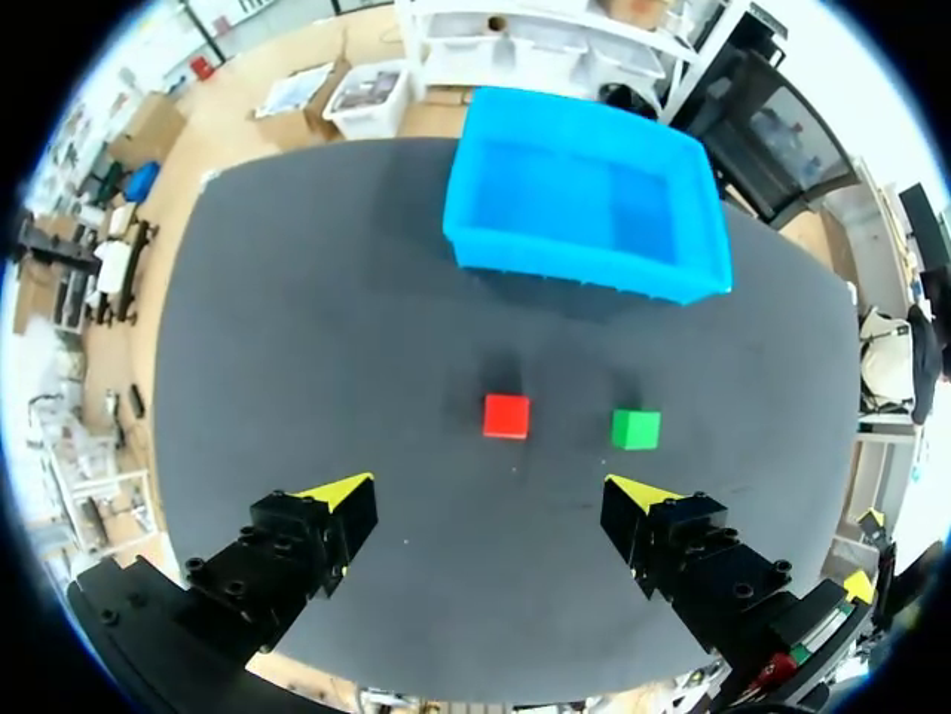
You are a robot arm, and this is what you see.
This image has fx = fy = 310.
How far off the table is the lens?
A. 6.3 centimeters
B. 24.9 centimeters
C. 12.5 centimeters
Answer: B. 24.9 centimeters
